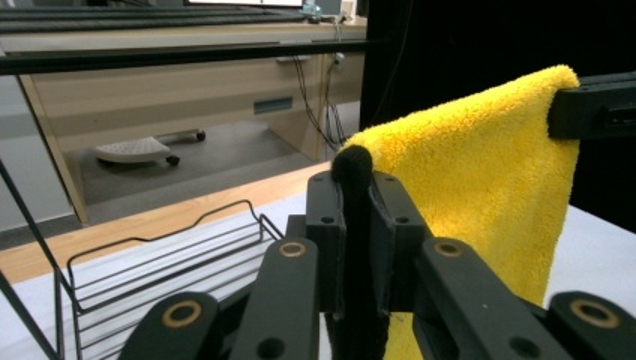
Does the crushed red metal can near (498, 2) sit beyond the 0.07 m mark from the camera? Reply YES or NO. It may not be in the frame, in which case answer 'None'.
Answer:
None
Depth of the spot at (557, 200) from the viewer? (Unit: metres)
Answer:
0.164 m.
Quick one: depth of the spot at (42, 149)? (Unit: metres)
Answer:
1.122 m.
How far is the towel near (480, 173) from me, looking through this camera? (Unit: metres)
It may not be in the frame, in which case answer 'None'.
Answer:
0.151 m.
